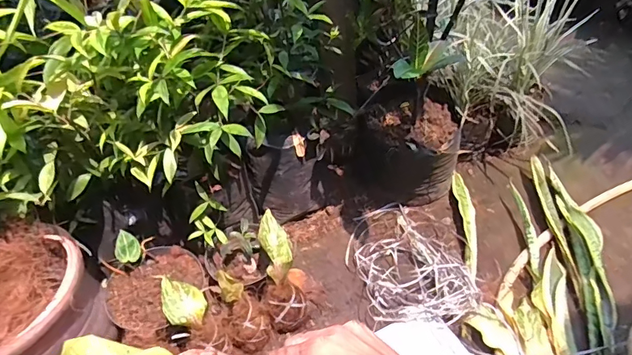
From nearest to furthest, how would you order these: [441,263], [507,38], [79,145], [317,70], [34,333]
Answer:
[34,333] → [79,145] → [441,263] → [317,70] → [507,38]

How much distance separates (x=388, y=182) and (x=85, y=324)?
65.6 cm

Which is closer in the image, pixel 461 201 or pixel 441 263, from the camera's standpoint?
pixel 441 263

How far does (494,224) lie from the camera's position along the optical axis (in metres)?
0.990

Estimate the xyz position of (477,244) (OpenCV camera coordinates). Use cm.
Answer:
(34.8, 14.4, 95.8)

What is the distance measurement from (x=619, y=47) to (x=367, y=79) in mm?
937

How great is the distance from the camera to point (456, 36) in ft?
3.559

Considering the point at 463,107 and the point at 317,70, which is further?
the point at 463,107

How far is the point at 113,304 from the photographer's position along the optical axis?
2.536ft

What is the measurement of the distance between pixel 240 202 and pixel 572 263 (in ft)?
2.232

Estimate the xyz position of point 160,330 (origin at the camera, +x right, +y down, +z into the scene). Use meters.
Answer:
(-0.257, 0.254, 0.735)

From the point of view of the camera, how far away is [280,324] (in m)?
0.824

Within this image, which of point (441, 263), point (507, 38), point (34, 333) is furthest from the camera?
point (507, 38)

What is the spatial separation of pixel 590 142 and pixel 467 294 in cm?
73.2

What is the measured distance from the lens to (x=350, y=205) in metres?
1.084

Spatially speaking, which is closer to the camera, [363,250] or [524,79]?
[363,250]

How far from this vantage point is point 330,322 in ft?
2.847

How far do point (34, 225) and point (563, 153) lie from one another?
1.092 meters

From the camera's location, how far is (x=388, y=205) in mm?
1028

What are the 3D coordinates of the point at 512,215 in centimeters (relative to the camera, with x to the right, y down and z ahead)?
(44.0, 8.6, 99.7)

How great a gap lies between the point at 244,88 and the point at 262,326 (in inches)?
16.98

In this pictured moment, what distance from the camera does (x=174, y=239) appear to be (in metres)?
0.962

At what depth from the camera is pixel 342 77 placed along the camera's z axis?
979mm
